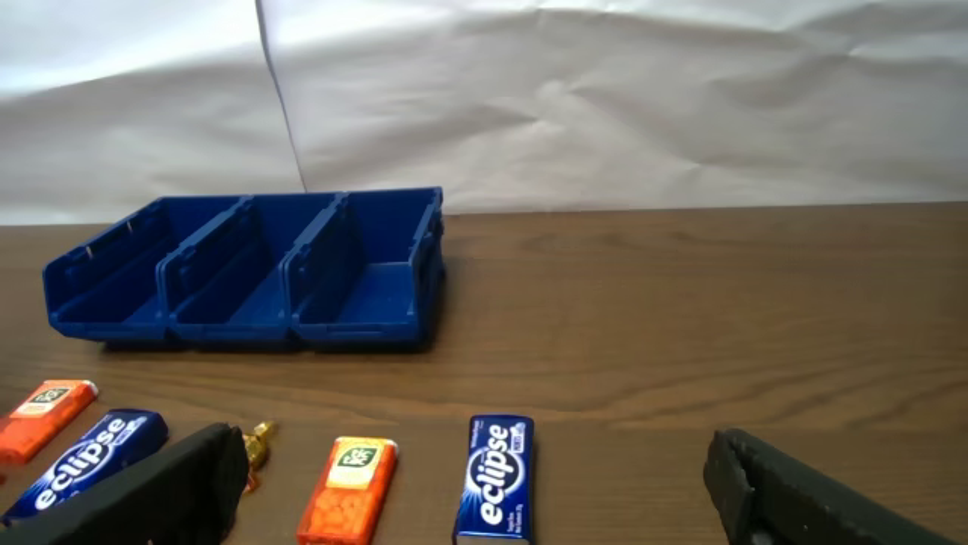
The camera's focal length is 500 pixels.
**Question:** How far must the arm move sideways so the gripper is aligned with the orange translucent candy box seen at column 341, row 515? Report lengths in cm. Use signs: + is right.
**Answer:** -7.4

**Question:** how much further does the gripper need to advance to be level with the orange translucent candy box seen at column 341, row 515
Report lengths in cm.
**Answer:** 9.1

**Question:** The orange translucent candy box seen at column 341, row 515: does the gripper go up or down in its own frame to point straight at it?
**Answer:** down

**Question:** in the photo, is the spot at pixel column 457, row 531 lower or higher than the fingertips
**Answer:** lower

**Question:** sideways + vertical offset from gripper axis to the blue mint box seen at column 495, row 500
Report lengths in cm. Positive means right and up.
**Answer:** (0.5, -13.4)

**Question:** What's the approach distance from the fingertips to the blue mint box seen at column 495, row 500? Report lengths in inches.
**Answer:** 3.4

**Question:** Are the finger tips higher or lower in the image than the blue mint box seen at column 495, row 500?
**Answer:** higher

